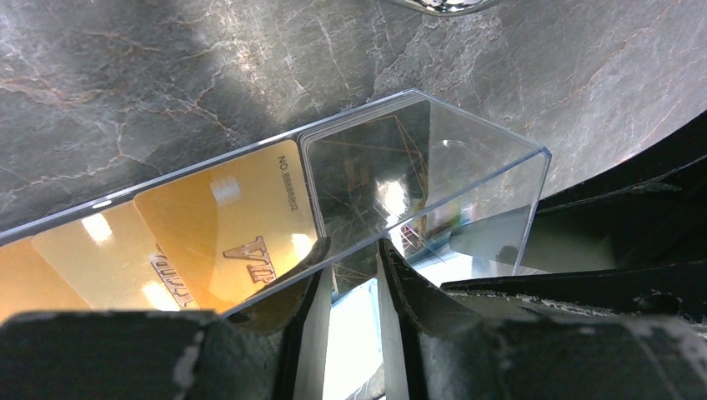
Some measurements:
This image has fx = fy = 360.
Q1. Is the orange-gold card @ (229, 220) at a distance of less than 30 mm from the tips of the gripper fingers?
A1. no

